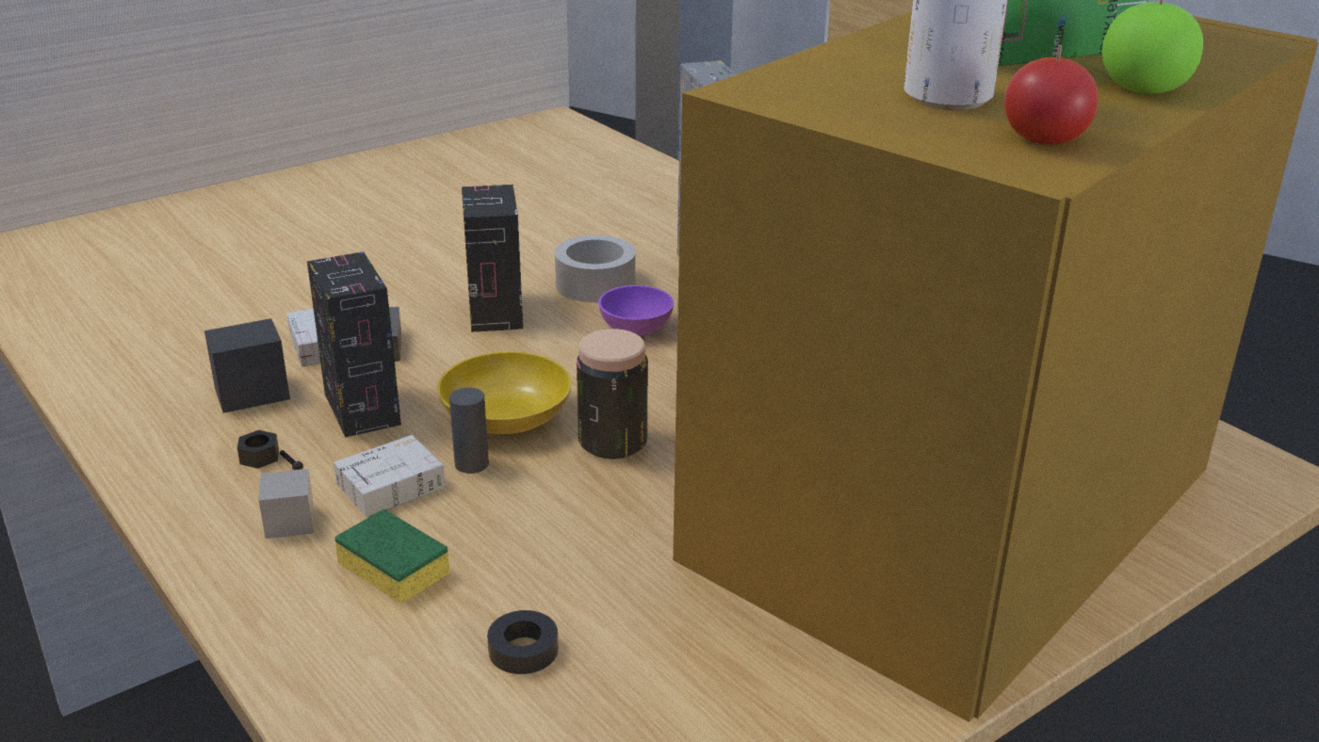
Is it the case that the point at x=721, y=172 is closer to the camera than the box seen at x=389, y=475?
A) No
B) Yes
B)

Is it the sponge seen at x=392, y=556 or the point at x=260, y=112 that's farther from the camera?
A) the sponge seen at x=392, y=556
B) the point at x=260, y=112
B)

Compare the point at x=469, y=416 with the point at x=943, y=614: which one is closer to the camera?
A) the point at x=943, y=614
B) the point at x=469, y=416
A)

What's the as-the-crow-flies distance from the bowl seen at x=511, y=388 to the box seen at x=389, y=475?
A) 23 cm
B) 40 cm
A)

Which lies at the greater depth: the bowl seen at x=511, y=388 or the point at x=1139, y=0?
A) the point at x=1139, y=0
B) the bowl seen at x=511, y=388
B)

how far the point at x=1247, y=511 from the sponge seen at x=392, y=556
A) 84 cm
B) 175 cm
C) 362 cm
A)

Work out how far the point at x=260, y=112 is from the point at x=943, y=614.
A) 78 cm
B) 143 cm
B)

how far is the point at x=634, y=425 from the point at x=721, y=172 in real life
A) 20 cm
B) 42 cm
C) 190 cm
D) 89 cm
B)

